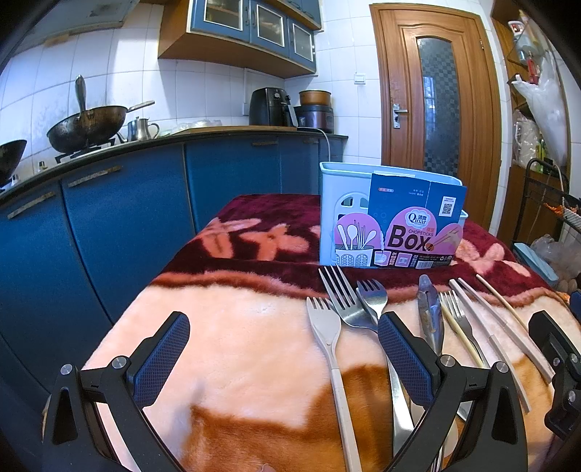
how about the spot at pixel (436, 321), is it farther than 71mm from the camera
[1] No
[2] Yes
[2] Yes
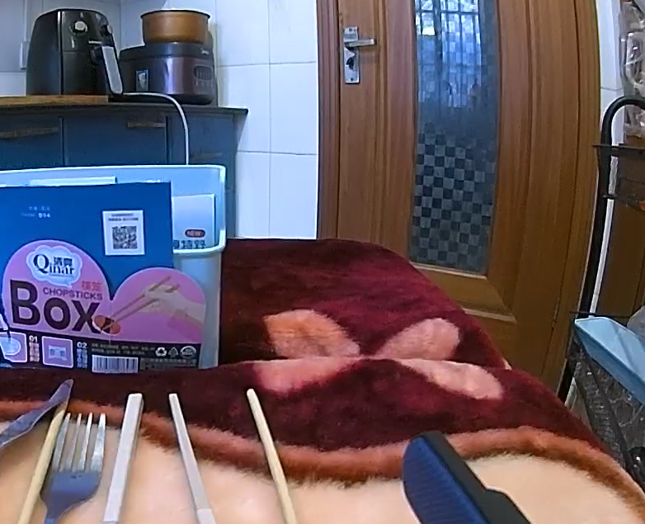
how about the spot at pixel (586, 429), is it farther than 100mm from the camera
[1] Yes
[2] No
[1] Yes
